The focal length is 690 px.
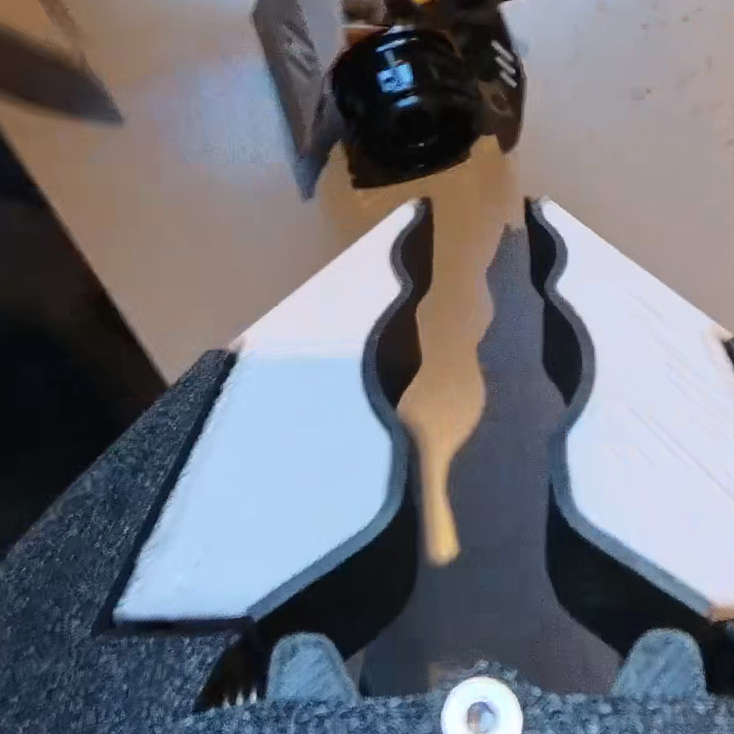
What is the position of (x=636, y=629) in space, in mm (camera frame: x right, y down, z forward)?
(28, 26, 70)

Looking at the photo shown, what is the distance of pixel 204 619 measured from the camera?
0.070m

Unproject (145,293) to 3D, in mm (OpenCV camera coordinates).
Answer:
(-48, -18, 165)

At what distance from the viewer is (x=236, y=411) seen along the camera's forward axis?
9.0 cm

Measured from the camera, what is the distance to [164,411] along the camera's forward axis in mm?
91

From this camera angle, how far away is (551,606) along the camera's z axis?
146 millimetres

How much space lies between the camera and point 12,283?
0.274 m

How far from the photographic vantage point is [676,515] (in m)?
0.070

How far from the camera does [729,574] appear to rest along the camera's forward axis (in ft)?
0.210

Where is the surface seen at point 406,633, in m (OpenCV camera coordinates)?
(0.010, 0.052, 0.147)

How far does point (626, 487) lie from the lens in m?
0.073

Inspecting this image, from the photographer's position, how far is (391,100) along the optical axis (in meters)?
0.133
